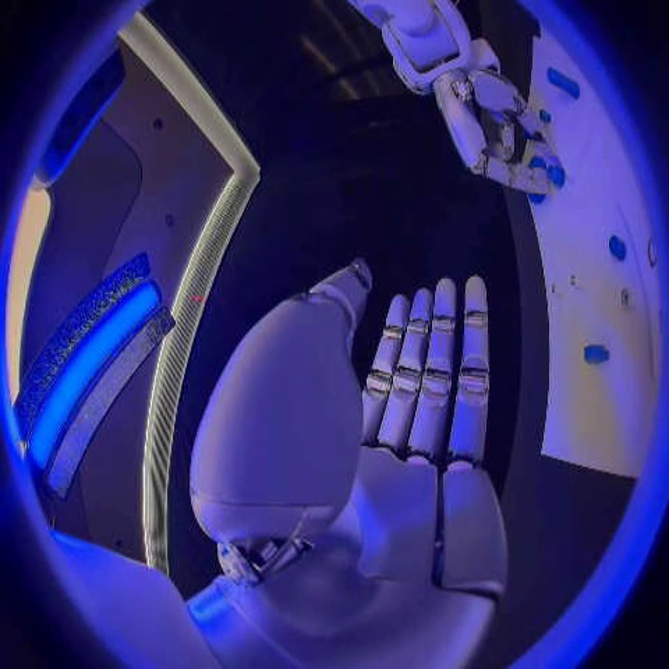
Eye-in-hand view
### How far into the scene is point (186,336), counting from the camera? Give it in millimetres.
1197mm.

